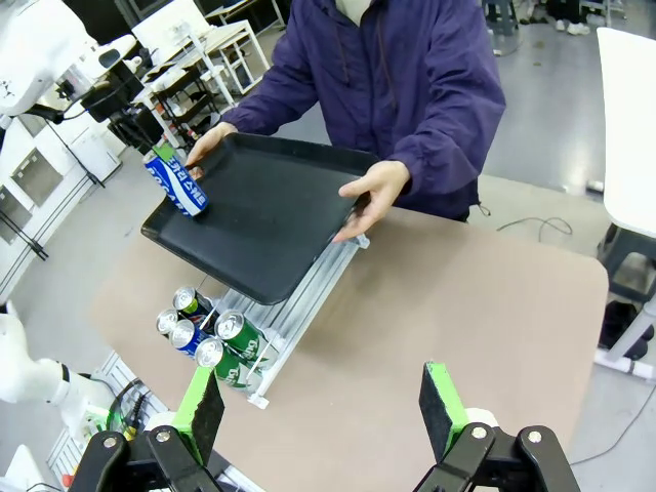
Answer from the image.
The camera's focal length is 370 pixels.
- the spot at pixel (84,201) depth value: 338.5 centimetres
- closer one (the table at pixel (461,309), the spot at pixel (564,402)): the spot at pixel (564,402)
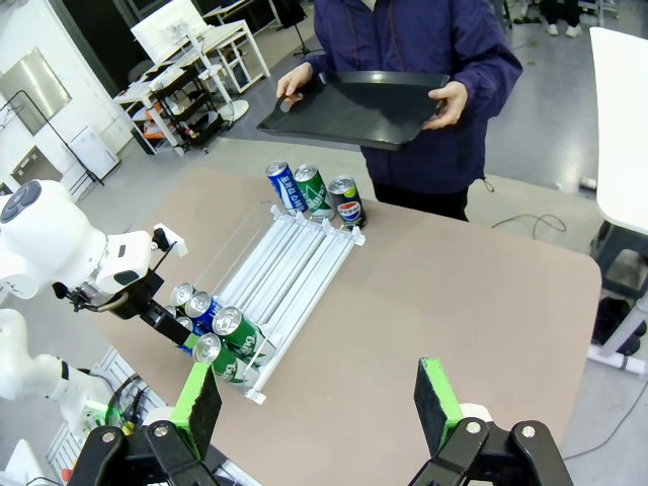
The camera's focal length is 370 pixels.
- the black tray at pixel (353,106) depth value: 65.9 centimetres
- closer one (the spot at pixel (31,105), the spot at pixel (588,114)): the spot at pixel (588,114)
